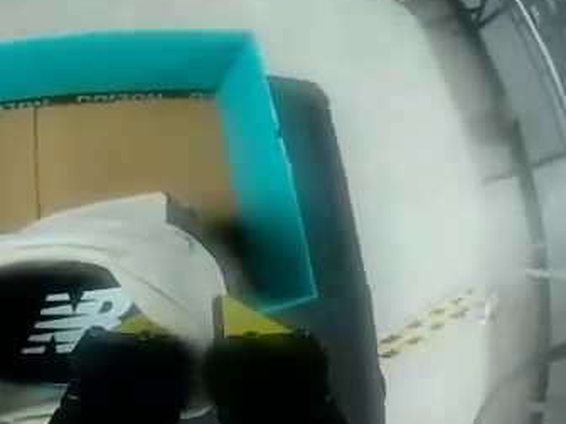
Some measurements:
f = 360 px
Q: nearer the camera? the surface at (22, 196) or the surface at (337, 275)
A: The surface at (22, 196).
Q: What's the z-distance of the surface at (164, 61) from the camera?
A: 34.9 cm.
Q: does the surface at (142, 160) sit further than 20 cm away from the lens
A: Yes.
Q: Please tell me the depth of the surface at (118, 142) as seen from the camera.
A: 41.1 cm.
Q: depth of the surface at (319, 196)
A: 53.3 cm.
Q: How far into the scene is the surface at (69, 153), counting from the camera?
A: 38.1 cm.
